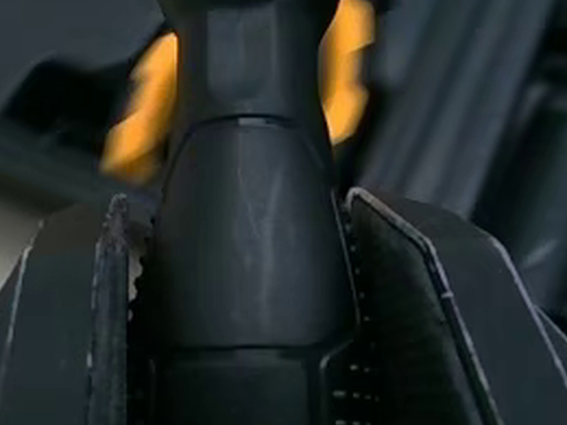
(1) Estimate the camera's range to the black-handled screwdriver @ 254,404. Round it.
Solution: 7 cm
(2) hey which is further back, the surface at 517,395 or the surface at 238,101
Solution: the surface at 238,101
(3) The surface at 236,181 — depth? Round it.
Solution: 8 cm
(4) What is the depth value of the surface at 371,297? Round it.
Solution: 8 cm
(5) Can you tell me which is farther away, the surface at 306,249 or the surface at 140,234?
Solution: the surface at 140,234
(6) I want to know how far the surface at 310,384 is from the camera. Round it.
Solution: 7 cm
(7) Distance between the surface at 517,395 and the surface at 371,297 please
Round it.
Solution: 2 cm
